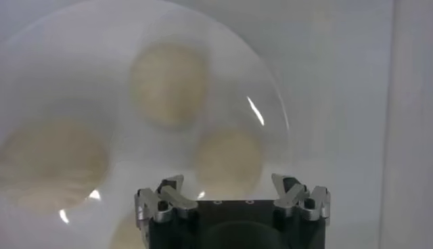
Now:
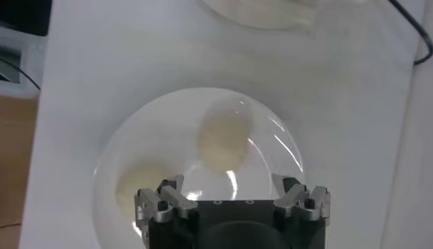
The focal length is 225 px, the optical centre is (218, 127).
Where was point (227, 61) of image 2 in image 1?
out of view
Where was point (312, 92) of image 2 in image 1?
[284, 15]
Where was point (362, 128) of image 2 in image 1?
[350, 61]
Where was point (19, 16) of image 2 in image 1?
out of view
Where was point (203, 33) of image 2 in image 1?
out of view
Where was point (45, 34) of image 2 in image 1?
out of view
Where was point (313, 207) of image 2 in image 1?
on the gripper
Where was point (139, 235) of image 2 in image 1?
[55, 235]
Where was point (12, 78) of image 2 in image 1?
out of view
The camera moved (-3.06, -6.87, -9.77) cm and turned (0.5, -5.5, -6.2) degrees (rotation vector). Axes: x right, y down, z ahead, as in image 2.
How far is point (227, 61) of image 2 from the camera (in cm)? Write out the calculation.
In image 1: out of view, so can't triangulate
Estimated depth: about 33.8 cm
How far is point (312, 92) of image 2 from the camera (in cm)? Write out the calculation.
In image 1: (284, 15)
Lens distortion: small
Corrected for the turn = (284, 15) rotated by (-0.5, 5.5, 6.2) degrees = (320, 23)
Parallax in y = 23 - 92 = -69 px
Pixels from centre = 23 - 127 = -104 px
Depth = (focal length * move down - pixels from centre * move ahead) / parallax = (225 * (-6.87) - (-104) * (-9.77)) / (-69) = (-1545.75 - 1016.08) / (-69) = -2561.83 / (-69) = 37.1 cm
